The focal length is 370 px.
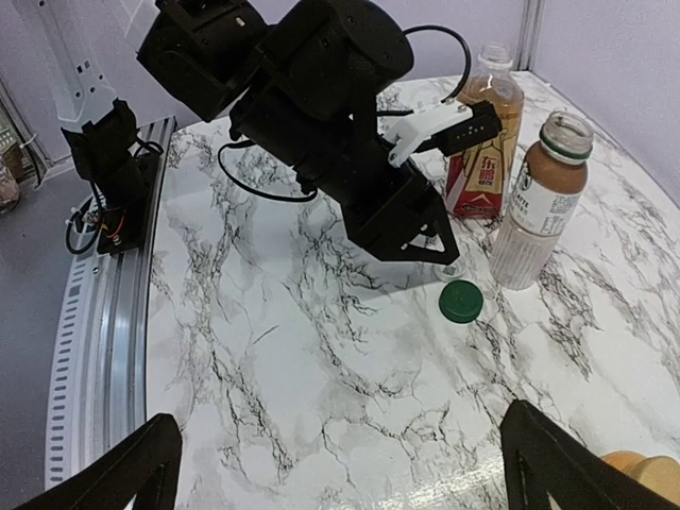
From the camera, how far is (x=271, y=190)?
43.8 cm

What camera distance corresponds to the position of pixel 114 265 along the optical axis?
0.391 m

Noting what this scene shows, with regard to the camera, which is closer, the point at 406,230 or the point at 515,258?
the point at 406,230

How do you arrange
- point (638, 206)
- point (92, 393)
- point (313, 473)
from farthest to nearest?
point (638, 206), point (92, 393), point (313, 473)

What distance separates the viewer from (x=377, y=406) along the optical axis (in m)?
0.269

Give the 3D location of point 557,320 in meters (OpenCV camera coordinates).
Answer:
(0.212, 0.064, 0.295)

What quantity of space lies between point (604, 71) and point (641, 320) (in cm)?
45.3

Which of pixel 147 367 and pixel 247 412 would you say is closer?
pixel 247 412

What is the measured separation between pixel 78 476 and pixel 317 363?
25.3cm

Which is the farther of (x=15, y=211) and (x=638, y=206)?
(x=15, y=211)

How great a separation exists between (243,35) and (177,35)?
45 millimetres

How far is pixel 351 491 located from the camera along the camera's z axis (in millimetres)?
228

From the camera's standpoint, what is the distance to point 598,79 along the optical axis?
0.478m

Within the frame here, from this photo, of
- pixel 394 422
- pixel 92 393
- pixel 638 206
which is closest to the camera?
pixel 394 422

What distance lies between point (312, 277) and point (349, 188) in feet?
0.404

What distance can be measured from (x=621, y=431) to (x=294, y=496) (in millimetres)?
277

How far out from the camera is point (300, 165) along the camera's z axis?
0.808 feet

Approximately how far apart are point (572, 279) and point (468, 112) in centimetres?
21.3

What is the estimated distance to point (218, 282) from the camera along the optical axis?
0.360 meters

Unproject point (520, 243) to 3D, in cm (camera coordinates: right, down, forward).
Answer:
(15.7, -0.7, 27.8)

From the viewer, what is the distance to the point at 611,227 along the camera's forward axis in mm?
354

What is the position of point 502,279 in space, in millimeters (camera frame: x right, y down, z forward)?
(162, 26, 320)

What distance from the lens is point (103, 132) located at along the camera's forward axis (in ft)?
1.139
